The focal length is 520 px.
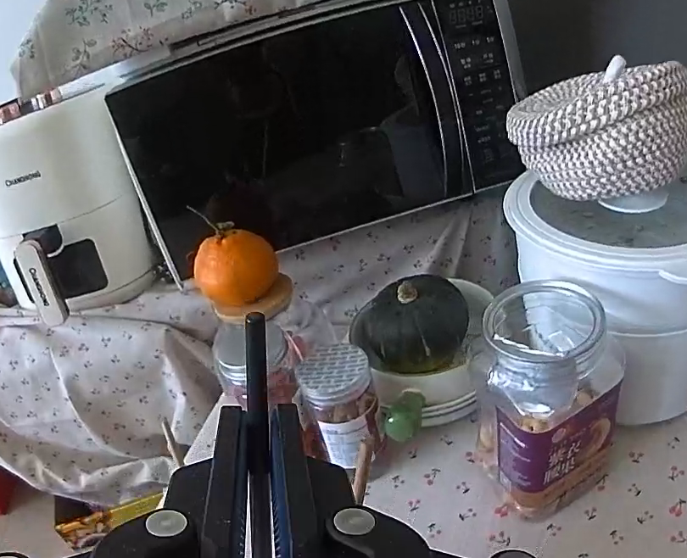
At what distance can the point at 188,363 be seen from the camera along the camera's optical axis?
64.5 cm

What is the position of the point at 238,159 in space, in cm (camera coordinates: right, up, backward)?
(-11.1, 13.0, -54.8)

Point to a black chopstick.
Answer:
(256,371)

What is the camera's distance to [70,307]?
0.637 meters

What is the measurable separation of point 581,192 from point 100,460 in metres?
0.706

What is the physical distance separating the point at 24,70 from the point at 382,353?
43.7 centimetres

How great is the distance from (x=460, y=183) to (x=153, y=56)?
36.9cm

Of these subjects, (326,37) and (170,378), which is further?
(170,378)

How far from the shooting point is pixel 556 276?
37.5 cm

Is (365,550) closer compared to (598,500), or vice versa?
(365,550)

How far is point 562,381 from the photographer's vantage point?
1.008 ft

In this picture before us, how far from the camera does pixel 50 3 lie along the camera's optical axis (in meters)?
0.402

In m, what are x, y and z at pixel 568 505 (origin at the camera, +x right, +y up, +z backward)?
(0.188, -0.178, -0.367)

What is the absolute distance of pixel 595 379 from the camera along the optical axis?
0.315 m

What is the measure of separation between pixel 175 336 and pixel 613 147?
533 mm

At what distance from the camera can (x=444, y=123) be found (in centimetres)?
56.0

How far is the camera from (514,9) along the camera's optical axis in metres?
0.777

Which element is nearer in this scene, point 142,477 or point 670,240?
point 670,240
